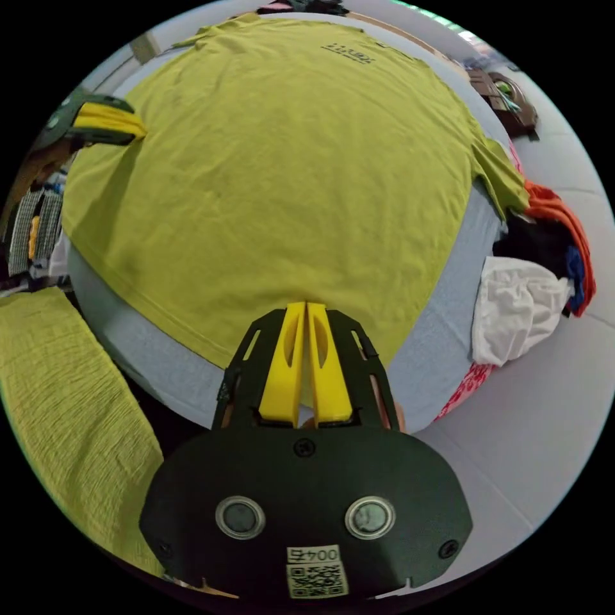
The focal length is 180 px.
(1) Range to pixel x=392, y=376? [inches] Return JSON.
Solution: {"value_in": 9.6}
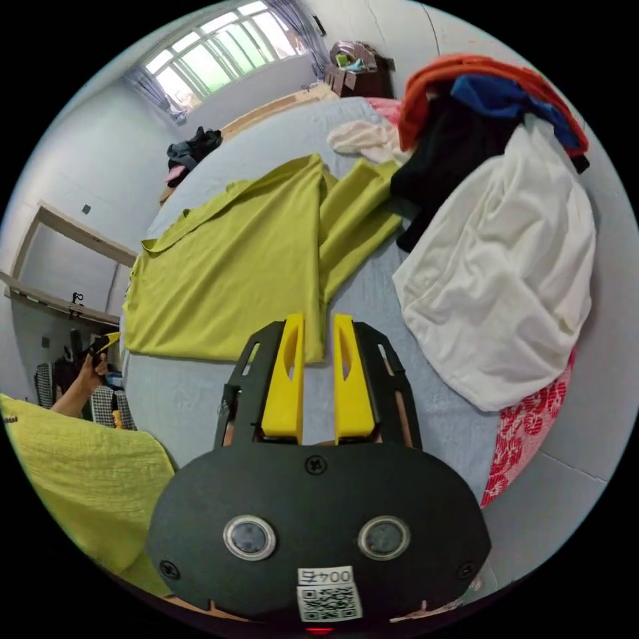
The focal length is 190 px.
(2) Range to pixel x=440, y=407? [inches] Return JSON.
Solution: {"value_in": 6.3}
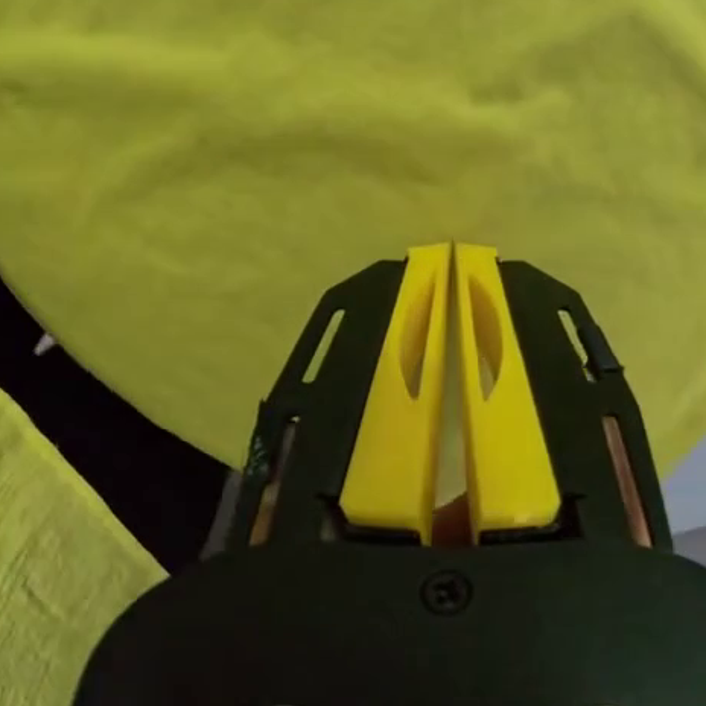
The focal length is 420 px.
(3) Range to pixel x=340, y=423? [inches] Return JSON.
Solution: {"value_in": 3.1}
